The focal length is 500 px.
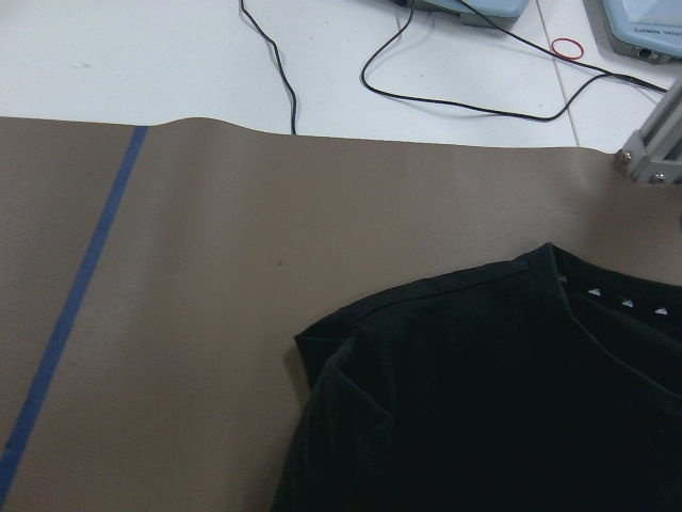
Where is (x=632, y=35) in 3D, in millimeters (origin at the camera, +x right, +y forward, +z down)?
(353, 597, -270)

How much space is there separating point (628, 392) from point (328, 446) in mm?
168

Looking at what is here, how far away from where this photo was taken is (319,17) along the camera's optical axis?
0.64 meters

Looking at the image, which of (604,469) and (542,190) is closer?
(604,469)

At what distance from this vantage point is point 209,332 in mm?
295

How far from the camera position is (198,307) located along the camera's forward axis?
30.3cm

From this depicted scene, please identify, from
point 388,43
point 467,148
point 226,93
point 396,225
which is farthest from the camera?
point 388,43

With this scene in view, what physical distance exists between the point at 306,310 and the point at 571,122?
42.1cm

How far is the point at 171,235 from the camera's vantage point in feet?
1.08

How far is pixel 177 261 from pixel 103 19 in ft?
1.54

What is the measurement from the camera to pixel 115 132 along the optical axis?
377 mm

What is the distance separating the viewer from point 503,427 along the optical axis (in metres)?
0.27

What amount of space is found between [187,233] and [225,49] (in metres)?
0.36

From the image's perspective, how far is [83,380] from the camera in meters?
0.28

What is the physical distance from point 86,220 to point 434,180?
24.3 centimetres

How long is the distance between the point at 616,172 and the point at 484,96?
0.796 feet

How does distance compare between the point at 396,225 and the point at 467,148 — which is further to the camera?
the point at 467,148

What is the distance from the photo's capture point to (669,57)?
0.60 m

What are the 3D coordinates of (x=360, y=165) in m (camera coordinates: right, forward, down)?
(0.014, 0.369, -0.069)

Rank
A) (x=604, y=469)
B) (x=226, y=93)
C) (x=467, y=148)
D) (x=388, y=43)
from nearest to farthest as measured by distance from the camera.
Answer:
(x=604, y=469), (x=467, y=148), (x=226, y=93), (x=388, y=43)

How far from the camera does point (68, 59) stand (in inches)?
22.71

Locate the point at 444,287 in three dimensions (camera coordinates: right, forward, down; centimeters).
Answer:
(6.5, 31.0, 1.8)

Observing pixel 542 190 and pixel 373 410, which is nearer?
pixel 373 410
